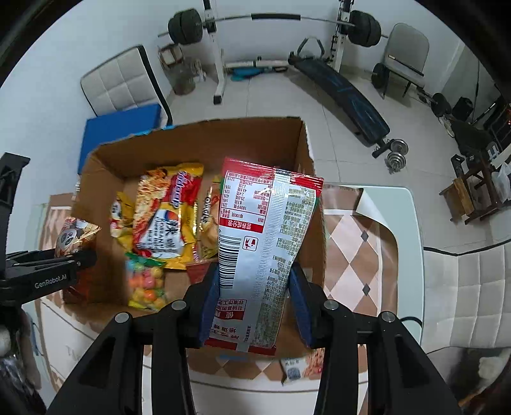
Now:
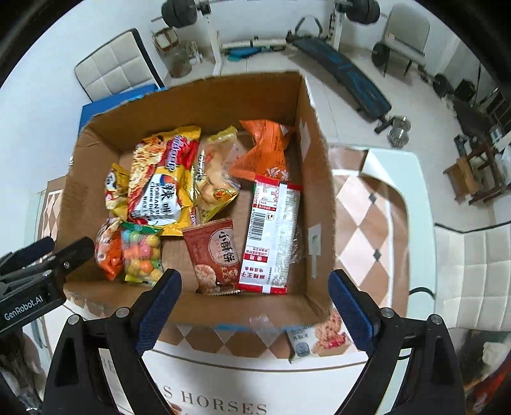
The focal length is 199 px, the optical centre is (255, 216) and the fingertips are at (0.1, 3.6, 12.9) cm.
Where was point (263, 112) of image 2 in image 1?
[265, 154]
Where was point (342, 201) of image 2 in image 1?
[335, 240]
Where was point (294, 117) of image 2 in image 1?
[293, 161]
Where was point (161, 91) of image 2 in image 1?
[167, 129]
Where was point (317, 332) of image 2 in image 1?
[308, 359]
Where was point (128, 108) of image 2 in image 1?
[134, 141]
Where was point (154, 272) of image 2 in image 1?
[157, 301]
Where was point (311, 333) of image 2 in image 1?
[302, 360]
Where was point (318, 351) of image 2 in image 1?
[308, 375]
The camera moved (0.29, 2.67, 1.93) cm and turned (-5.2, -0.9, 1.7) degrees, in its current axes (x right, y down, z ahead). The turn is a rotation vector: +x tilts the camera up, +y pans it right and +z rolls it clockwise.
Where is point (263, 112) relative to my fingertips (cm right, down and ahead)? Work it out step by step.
In image 1: (265, 154)
Lens distortion: too large to triangulate
Depth ≈ 24.2 cm
Right of the camera ≈ 1.1 cm
Down from the camera ≈ -13.9 cm
Offset = (right, down, depth) - fingertips = (1.1, -13.9, 24.2) - (0.1, 3.6, 12.9) = (1.0, -17.5, 11.3) cm
Between the fingers? no
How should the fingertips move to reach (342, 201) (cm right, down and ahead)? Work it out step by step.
In image 1: (335, 240)
Lens distortion: too large to triangulate
Depth ≈ 25.2 cm
Right of the camera ≈ 11.9 cm
Down from the camera ≈ -1.9 cm
Offset = (right, down, depth) - fingertips = (11.9, -1.9, 25.2) - (0.1, 3.6, 12.9) = (11.8, -5.5, 12.3) cm
Between the fingers? no
